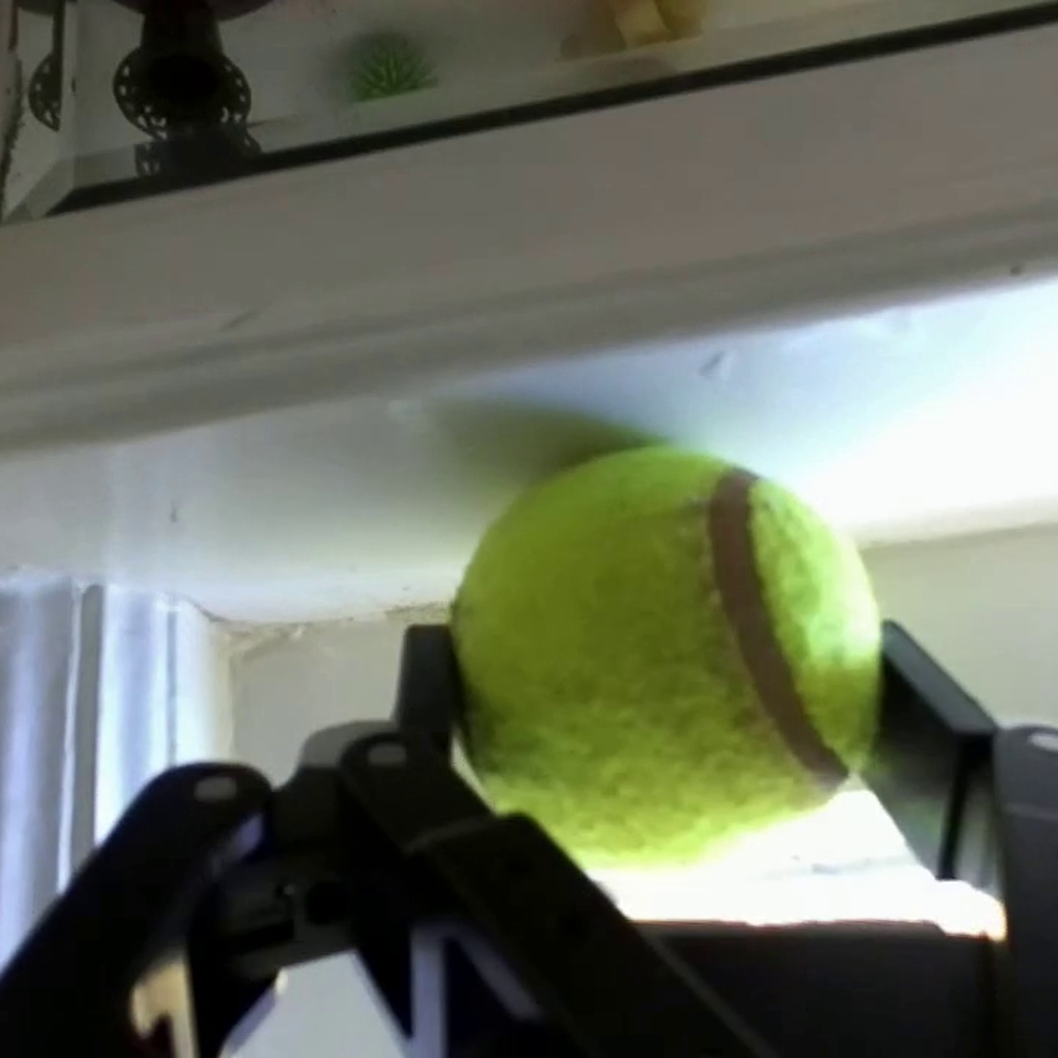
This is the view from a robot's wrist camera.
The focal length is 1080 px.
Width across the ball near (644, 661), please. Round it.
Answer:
Roughly 0.06 m.
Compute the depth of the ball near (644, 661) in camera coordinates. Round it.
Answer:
Roughly 0.14 m from the viewpoint.
